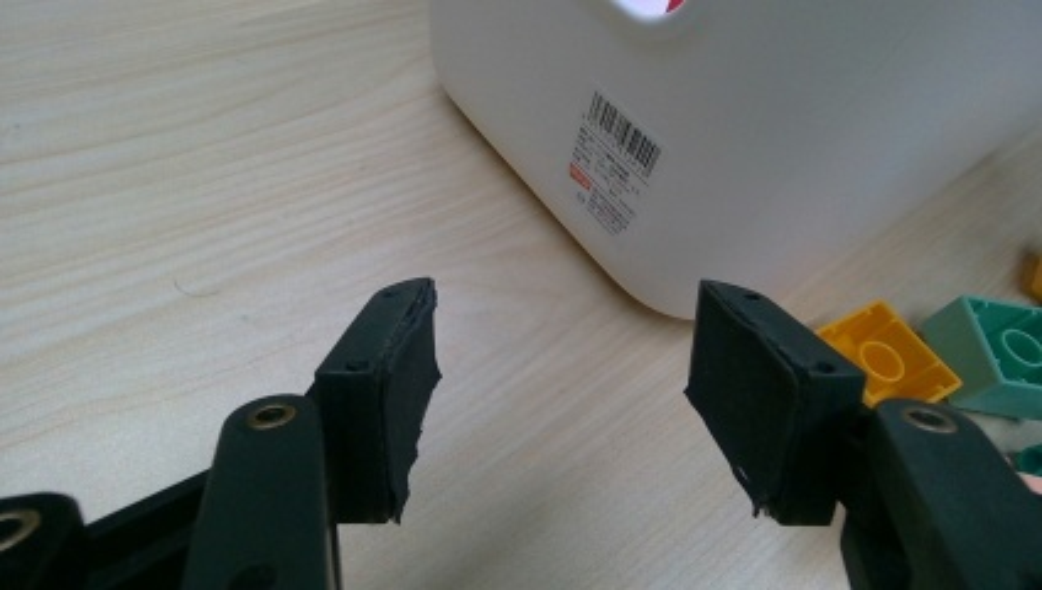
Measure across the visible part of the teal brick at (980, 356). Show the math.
Actual size ≈ 3.6 cm
Endpoints: (980, 298), (980, 411)
Size in pixels = 411 − 298 = 113 px
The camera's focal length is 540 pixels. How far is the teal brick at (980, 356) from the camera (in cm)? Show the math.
Distance from the camera = focal length × actual size ÷ size in pixels = 540 × 3.6 ÷ 113 = 17.2 cm
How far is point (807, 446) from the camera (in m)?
0.068
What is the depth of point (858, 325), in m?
0.163
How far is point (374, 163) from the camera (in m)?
0.199
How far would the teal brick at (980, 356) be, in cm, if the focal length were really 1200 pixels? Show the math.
Distance from the camera = focal length × actual size ÷ size in pixels = 1200 × 3.6 ÷ 113 = 38.2 cm
